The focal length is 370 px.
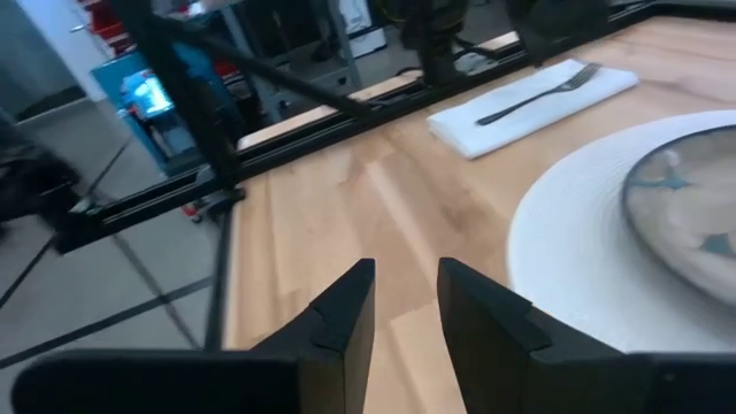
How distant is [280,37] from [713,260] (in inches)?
131.25

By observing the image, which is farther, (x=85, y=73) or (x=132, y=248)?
(x=85, y=73)

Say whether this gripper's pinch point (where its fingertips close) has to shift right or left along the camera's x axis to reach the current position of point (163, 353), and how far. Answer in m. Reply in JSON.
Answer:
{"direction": "left", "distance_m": 0.030}

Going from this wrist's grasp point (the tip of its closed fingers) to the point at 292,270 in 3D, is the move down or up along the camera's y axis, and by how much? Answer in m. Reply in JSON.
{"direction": "down", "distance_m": 0.042}

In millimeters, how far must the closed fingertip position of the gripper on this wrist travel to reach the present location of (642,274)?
231

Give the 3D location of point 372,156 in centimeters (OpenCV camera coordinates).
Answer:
(0.2, -7.1, 50.2)

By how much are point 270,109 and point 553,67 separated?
2.180 metres

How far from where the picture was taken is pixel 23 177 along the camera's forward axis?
455mm

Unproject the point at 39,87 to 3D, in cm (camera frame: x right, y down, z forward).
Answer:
(-366.8, -135.4, 410.2)

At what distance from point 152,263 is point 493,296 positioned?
7.330 ft

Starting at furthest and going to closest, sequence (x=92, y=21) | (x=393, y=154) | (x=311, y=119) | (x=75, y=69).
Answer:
(x=75, y=69) → (x=92, y=21) → (x=311, y=119) → (x=393, y=154)

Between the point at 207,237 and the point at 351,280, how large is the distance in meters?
2.105

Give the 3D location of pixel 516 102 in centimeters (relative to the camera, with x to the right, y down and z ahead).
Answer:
(19.3, -14.1, 49.1)

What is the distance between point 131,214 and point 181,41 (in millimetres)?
264

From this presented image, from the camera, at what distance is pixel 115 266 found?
2080mm

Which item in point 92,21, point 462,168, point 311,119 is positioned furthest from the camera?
point 92,21

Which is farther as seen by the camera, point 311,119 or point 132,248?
point 132,248

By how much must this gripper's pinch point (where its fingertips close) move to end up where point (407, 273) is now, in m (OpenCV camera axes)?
(0.021, 0.036, 0.212)

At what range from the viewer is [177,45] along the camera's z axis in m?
0.455

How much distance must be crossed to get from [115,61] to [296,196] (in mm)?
2067

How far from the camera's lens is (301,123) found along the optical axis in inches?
25.42

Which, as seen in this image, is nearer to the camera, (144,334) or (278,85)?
(278,85)

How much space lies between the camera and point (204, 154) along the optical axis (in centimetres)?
52.4

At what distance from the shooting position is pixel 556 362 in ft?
0.171

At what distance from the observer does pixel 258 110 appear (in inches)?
106.28

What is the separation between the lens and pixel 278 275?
369 mm

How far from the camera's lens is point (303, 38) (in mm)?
3119
